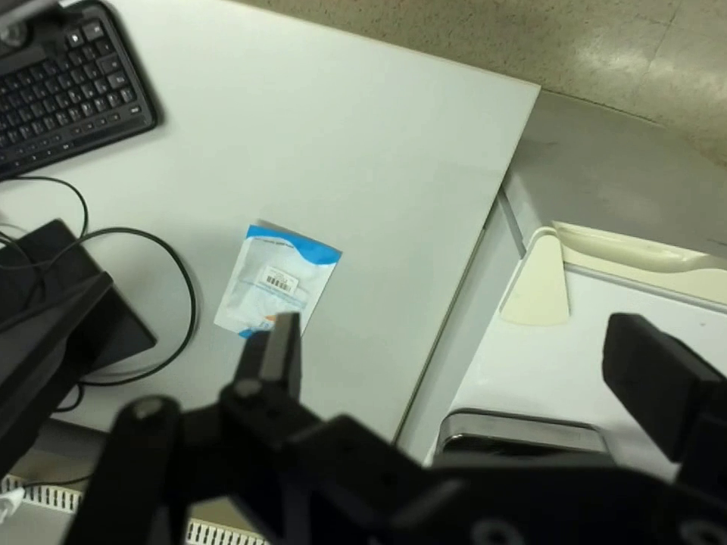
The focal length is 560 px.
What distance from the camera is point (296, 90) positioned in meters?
0.714

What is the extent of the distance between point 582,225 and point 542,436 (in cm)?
25.8

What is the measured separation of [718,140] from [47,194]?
1.461m

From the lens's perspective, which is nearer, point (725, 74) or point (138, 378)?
point (138, 378)

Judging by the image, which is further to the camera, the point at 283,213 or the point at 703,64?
the point at 703,64

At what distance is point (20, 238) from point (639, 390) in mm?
964

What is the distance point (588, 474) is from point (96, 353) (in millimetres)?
989

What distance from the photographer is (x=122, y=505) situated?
0.084 m

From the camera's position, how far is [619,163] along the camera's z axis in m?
0.889

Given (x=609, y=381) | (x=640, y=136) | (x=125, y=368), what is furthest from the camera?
(x=640, y=136)

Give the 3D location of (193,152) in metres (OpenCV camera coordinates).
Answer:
(-0.237, -0.168, 0.771)

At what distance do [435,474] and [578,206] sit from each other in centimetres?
63.0

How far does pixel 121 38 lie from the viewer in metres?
0.701

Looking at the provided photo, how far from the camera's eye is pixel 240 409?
0.110 meters

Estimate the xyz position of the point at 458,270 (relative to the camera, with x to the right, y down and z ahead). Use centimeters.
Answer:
(13.9, -0.3, 81.5)

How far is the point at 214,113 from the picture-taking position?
0.740m

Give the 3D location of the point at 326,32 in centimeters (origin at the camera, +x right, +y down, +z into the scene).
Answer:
(-4.5, -29.2, 67.6)

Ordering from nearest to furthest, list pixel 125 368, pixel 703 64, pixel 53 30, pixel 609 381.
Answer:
pixel 609 381
pixel 53 30
pixel 125 368
pixel 703 64

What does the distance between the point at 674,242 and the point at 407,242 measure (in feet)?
1.089

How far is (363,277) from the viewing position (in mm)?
835

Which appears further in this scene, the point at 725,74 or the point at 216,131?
the point at 725,74

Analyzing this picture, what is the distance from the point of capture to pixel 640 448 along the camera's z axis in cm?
70.1

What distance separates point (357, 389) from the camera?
0.936m
